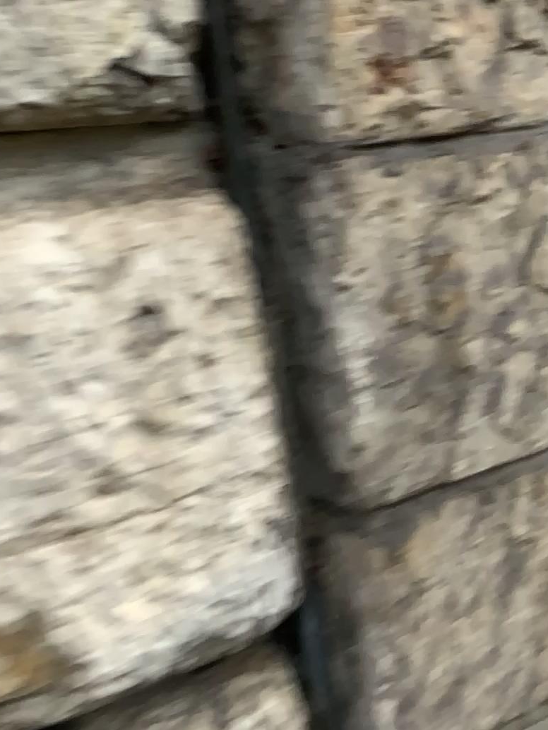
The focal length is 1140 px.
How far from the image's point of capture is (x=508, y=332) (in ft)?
3.37

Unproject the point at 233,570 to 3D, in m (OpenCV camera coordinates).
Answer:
(-0.03, 0.16, 0.94)

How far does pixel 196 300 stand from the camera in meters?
0.89

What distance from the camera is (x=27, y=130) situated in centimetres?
88

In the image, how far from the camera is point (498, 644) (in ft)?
3.55

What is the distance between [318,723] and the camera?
106 cm

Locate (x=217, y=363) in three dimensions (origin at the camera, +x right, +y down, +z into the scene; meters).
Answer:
(-0.04, 0.00, 0.91)

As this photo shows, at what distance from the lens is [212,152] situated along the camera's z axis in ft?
3.14

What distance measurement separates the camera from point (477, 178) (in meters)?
0.98

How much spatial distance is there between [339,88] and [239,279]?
17cm

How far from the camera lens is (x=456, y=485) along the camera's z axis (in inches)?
40.2

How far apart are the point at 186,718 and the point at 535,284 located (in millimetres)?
483

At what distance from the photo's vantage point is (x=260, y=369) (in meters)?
0.94

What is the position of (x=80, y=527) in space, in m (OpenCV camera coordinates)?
(-0.14, 0.12, 0.85)
